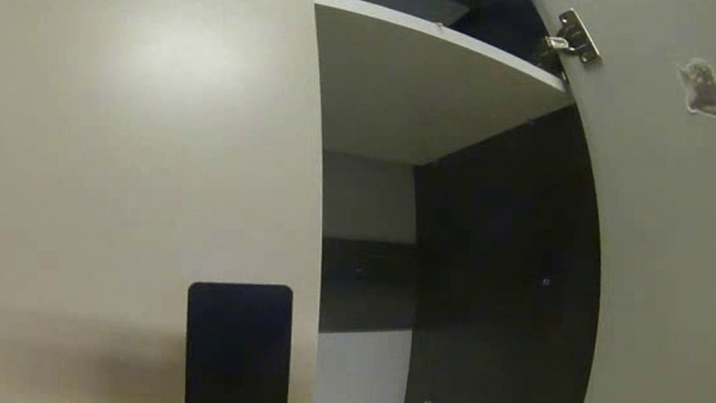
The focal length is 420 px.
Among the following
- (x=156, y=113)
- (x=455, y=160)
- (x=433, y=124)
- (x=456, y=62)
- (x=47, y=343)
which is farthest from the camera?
(x=455, y=160)

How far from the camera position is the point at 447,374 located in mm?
409

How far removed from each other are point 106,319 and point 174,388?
0.04 metres

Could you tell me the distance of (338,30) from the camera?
23.2cm

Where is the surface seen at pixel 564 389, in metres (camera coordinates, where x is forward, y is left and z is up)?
(0.268, -0.180, -0.155)

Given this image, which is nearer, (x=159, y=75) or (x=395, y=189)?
(x=159, y=75)

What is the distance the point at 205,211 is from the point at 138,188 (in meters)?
0.03

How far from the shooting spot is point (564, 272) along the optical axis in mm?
300

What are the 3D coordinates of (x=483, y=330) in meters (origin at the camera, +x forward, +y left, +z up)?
(0.377, -0.132, -0.137)

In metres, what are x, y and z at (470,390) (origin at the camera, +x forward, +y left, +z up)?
(0.370, -0.129, -0.210)

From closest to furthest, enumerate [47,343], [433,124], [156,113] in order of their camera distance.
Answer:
[47,343] → [156,113] → [433,124]

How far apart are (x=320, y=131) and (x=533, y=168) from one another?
255mm

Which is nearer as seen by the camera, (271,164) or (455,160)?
(271,164)

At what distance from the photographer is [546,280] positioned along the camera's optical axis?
1.041ft

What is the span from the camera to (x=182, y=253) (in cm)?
12.5

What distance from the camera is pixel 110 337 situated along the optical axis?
0.11 meters

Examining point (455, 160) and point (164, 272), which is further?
point (455, 160)

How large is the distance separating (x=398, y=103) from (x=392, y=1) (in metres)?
0.15

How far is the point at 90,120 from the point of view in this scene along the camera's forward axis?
0.394 feet

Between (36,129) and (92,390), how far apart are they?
0.356ft

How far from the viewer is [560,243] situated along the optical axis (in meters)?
0.31

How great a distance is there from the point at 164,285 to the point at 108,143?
6.1 centimetres

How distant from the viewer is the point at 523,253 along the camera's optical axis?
0.35 m
